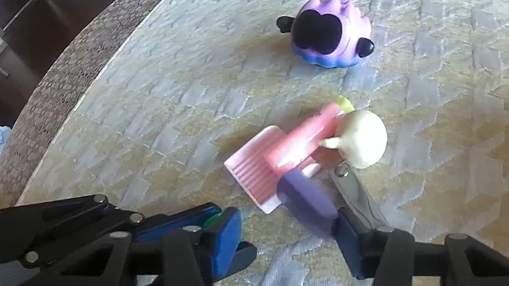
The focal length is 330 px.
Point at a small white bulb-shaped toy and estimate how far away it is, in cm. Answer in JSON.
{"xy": [361, 134], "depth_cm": 16.8}
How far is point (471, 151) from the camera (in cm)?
16.6
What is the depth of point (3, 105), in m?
1.797
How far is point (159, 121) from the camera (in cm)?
25.8
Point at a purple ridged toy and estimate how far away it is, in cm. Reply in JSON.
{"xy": [329, 31], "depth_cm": 19.3}
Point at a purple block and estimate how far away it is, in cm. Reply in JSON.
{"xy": [306, 201], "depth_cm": 13.9}
